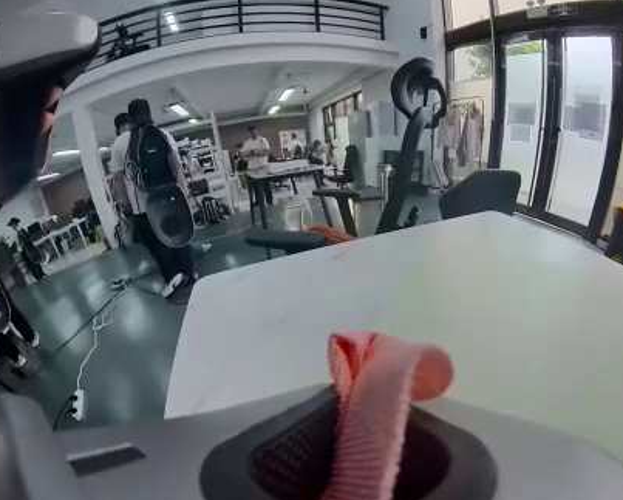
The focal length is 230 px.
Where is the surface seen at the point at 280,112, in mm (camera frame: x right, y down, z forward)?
(-887, -3558, 5732)

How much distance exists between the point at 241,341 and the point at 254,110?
692.2 centimetres

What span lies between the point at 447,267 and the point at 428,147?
404.1cm

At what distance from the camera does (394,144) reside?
164.44 inches

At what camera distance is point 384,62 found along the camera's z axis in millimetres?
3604

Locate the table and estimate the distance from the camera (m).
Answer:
(552, 316), 0.178 m

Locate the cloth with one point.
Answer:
[360, 462]

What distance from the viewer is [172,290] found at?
201.7 centimetres

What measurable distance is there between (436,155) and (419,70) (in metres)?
3.63

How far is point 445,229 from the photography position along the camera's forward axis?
42.6 cm

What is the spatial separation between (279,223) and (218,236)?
0.83m

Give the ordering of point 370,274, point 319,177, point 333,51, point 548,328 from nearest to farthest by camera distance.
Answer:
point 548,328
point 370,274
point 319,177
point 333,51

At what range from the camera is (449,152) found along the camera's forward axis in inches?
132.04

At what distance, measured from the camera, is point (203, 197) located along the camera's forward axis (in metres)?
3.72

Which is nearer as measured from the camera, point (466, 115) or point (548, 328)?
point (548, 328)

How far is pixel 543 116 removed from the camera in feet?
5.81

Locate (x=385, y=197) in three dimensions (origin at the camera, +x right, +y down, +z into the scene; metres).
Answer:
(0.687, -0.505, 2.107)

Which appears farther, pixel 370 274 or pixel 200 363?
pixel 370 274

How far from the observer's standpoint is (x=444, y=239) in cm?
39.0
